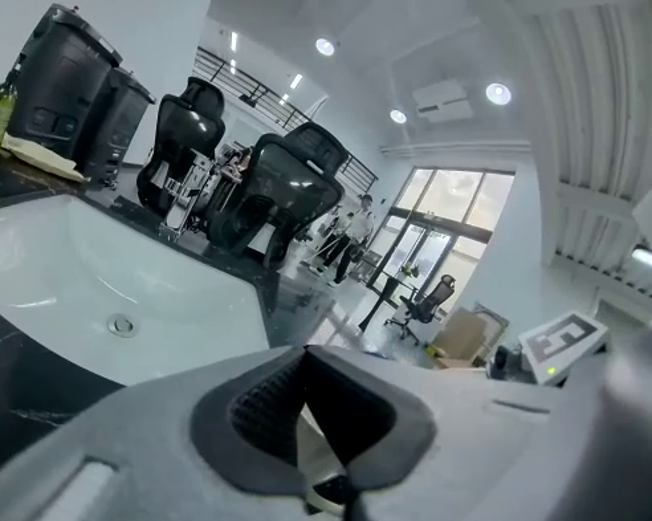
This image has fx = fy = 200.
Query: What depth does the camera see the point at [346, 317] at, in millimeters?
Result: The point at [346, 317] sits about 536 millimeters away.
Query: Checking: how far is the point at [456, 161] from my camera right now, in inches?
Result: Looks like 192.4 inches.
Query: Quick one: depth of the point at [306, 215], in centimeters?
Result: Maybe 104.2 centimeters.
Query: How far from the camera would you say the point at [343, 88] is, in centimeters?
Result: 468.4 centimeters from the camera.
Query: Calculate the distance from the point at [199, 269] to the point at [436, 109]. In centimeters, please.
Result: ~613.8 centimeters
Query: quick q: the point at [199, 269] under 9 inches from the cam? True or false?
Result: false
